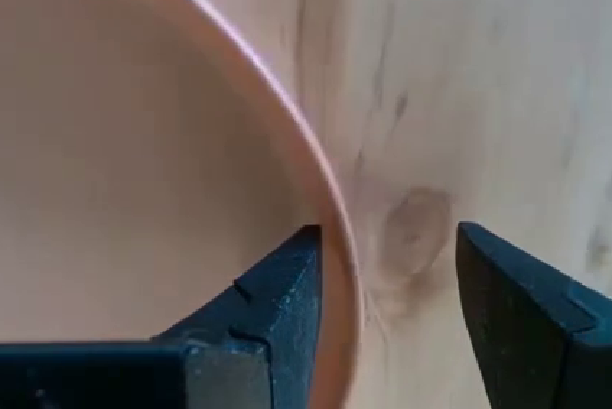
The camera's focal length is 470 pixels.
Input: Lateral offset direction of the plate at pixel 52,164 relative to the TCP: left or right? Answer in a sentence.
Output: It's left for the plate at pixel 52,164.
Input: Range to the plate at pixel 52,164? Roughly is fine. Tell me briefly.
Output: About 11 cm from the camera.
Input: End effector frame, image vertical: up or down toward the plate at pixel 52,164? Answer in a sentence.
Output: It has to go up to point at the plate at pixel 52,164.
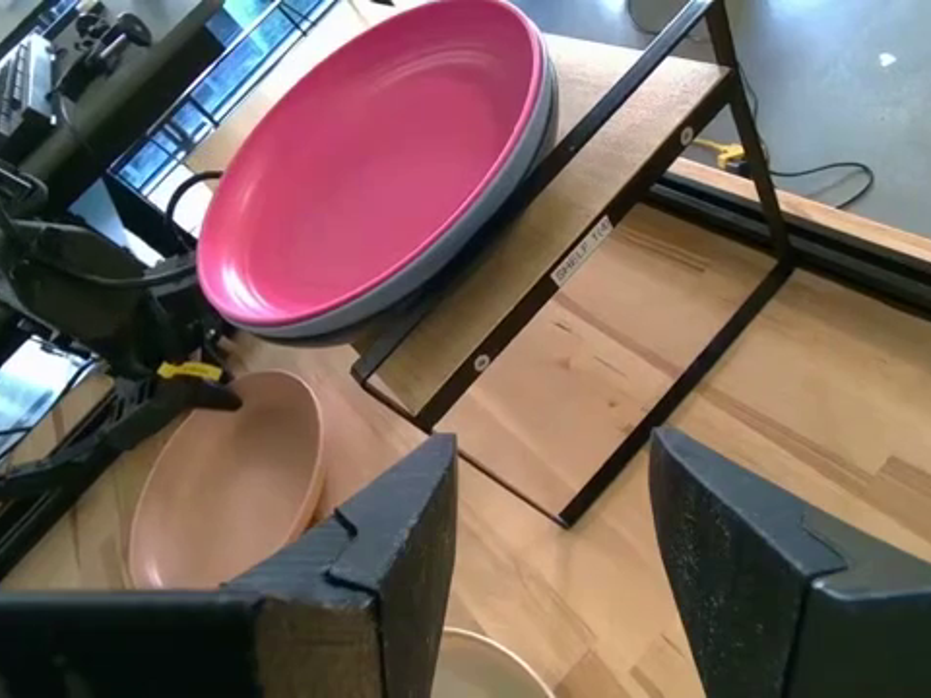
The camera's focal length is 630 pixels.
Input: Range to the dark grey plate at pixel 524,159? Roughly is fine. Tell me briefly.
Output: About 24 cm from the camera.
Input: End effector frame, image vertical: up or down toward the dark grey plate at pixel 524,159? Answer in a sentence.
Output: It has to go up to point at the dark grey plate at pixel 524,159.
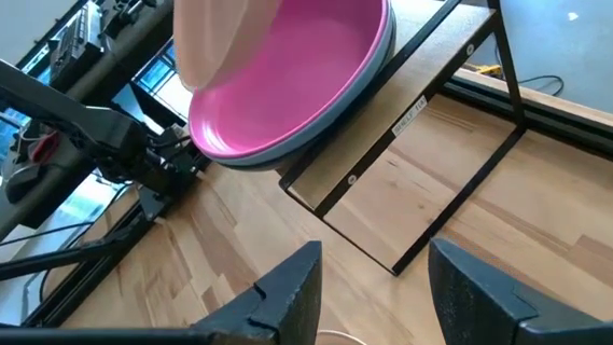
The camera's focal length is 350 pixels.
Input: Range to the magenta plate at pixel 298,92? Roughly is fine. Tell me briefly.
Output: About 29 cm from the camera.
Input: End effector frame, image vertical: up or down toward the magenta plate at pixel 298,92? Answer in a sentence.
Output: It has to go up to point at the magenta plate at pixel 298,92.
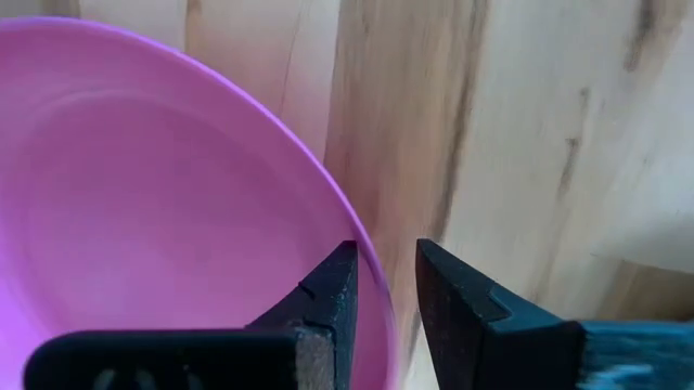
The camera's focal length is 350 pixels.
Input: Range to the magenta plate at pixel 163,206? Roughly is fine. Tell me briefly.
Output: About 13 cm from the camera.
